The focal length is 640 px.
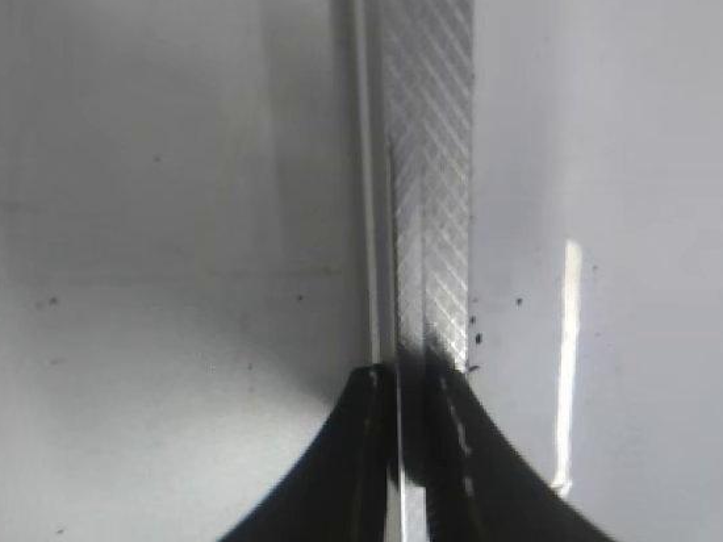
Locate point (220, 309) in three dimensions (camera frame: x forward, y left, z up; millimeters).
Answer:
(113, 24, -7)

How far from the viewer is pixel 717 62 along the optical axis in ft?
0.408

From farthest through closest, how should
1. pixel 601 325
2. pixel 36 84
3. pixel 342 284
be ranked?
pixel 601 325 → pixel 342 284 → pixel 36 84

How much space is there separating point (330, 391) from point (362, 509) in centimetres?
4.8

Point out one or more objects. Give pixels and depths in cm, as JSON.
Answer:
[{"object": "frame strip", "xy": [429, 150], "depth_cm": 10.7}]

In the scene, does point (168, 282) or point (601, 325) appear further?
point (601, 325)

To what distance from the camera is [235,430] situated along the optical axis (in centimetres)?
12.1

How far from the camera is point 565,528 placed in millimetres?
71

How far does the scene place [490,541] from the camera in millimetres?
69

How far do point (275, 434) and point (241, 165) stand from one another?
0.170 ft

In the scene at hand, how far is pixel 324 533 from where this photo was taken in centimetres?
7.1

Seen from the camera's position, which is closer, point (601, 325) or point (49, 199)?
point (49, 199)

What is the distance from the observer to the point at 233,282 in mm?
111

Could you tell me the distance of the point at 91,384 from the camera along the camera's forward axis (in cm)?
11.0

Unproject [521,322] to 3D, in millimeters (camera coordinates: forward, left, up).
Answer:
(131, -33, -11)

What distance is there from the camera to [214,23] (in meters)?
0.096

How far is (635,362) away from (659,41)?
0.069 metres

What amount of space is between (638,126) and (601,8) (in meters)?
0.024
